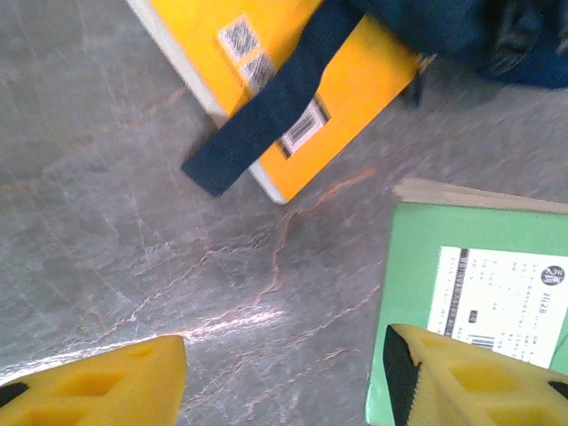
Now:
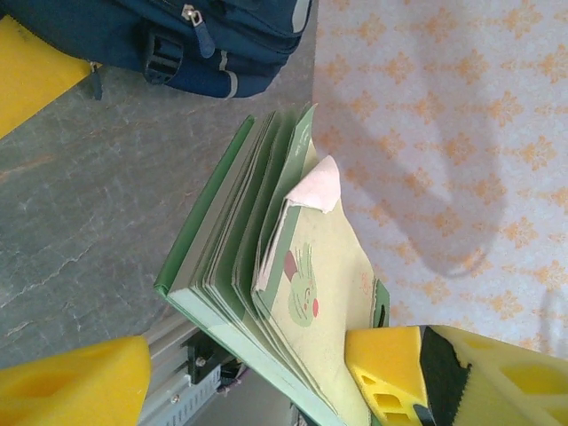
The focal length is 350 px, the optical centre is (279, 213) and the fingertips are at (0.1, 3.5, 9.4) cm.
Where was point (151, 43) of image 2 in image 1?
[507, 15]
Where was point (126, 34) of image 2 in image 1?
[482, 9]
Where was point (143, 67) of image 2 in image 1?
[490, 50]
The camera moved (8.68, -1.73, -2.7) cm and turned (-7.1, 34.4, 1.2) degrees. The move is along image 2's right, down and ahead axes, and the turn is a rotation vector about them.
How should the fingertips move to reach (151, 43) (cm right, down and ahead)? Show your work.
In image 1: (507, 15)
Lens distortion: small
With the camera's turn undone = (507, 15) rotated by (7.1, -34.4, -1.2) degrees = (273, -9)
Parallax in x = 273 − 151 = 122 px
Pixels from centre = 273 − 279 = -6 px
Depth = (focal length × move right − pixels from centre × move ahead) / parallax = (350 × 8.68 − (-6) × (-2.7)) / 122 = (3038 − 16.2) / 122 = 3021.8 / 122 = 24.8 cm
Right of the camera ≈ -9.2 cm
Down from the camera ≈ -12.2 cm
From the fingertips = (right, down, depth) − fingertips = (-9.2, -12.2, 24.8) − (0.1, 3.5, 9.4) = (-9.3, -15.7, 15.4) cm
Would the fingertips close on that exact spot? no
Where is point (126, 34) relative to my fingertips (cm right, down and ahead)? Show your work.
In image 1: (482, 9)
Lens distortion: small
With the camera's turn undone = (482, 9) rotated by (7.1, -34.4, -1.2) degrees = (254, -22)
Parallax in x = 254 − 126 = 128 px
Pixels from centre = 254 − 279 = -25 px
Depth = (focal length × move right − pixels from centre × move ahead) / parallax = (350 × 8.68 − (-25) × (-2.7)) / 128 = (3038 − 67.5) / 128 = 2970.5 / 128 = 23.2 cm
Right of the camera ≈ -10.3 cm
Down from the camera ≈ -12.1 cm
From the fingertips = (right, down, depth) − fingertips = (-10.3, -12.1, 23.2) − (0.1, 3.5, 9.4) = (-10.4, -15.6, 13.8) cm
Would the fingertips close on that exact spot? no
